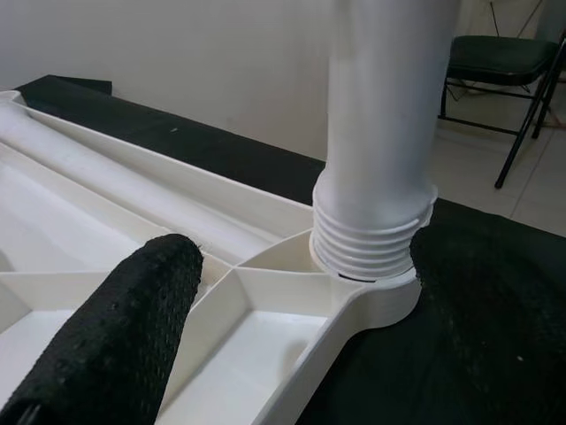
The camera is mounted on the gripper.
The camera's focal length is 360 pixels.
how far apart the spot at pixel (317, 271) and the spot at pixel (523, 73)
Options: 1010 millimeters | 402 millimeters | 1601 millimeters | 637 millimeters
1010 millimeters
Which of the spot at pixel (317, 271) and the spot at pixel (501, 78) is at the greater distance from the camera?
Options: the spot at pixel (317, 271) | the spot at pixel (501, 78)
the spot at pixel (501, 78)
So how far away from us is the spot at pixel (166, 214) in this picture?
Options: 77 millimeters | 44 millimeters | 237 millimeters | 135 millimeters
237 millimeters
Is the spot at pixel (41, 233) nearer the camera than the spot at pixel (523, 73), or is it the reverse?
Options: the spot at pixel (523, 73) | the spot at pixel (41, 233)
the spot at pixel (41, 233)
